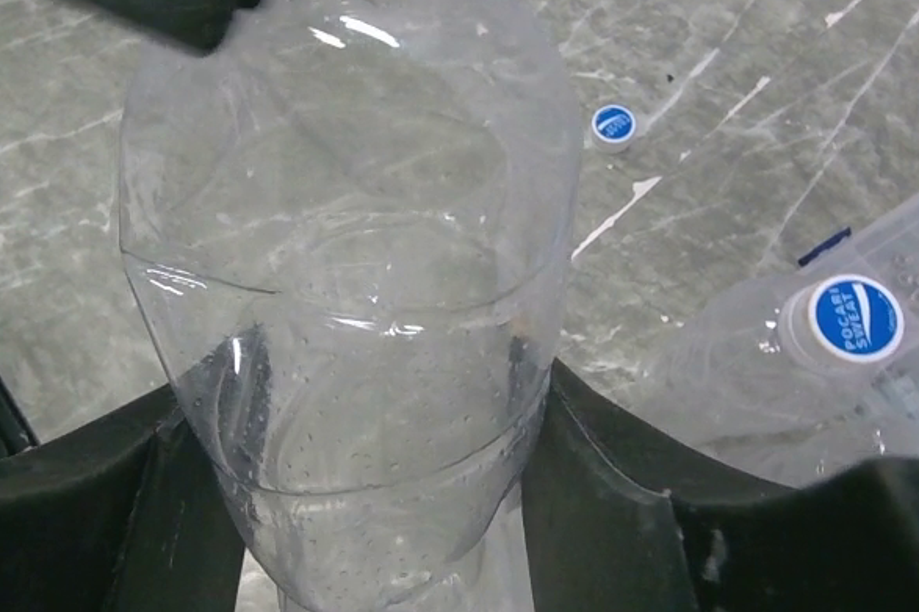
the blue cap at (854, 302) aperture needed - 2.8cm
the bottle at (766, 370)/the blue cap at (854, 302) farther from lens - the bottle
